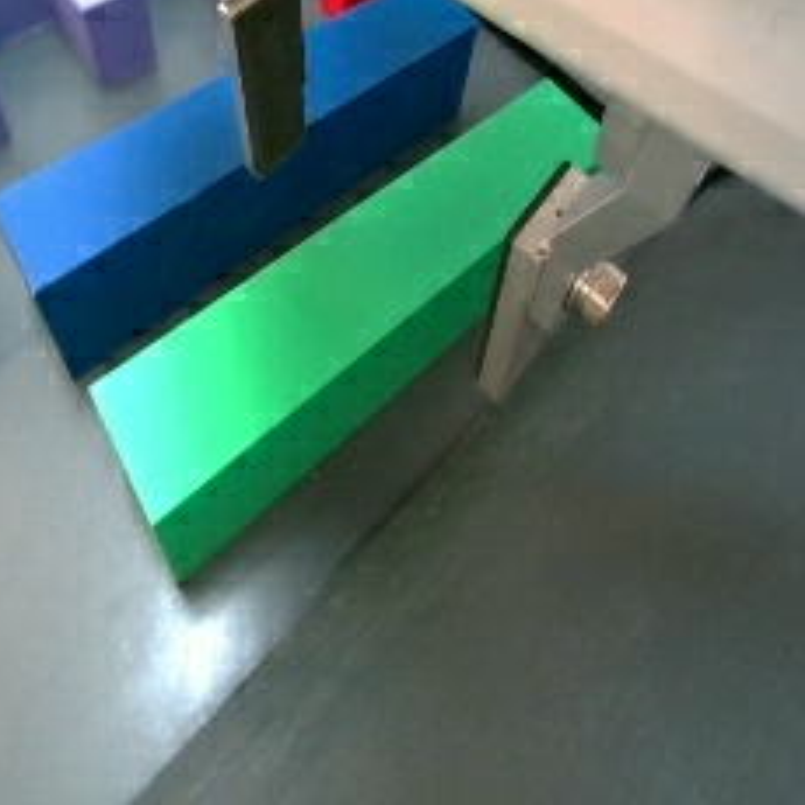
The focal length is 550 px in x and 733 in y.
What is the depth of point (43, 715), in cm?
14.8
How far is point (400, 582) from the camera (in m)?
0.146
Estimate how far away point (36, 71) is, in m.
0.261
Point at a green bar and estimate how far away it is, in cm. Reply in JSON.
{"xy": [232, 407], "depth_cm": 15.1}
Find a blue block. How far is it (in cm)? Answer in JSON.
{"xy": [113, 236], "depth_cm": 17.3}
